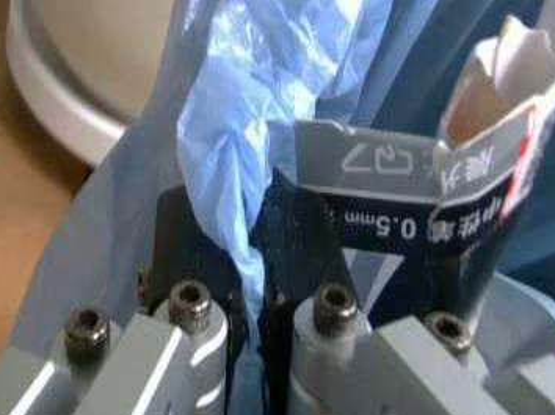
Q: Please compare the spot at (430, 373) and the spot at (303, 82) and say which is nearer to the camera.
A: The spot at (430, 373).
Q: Can you measure the spot at (331, 329) to the spot at (304, 406)?
A: 0.013 meters.
Q: Could you estimate how far the spot at (264, 248) is from the camera?
A: 0.104 meters.
Q: Estimate the true distance between the spot at (383, 218) and the spot at (181, 304).
A: 0.049 meters.
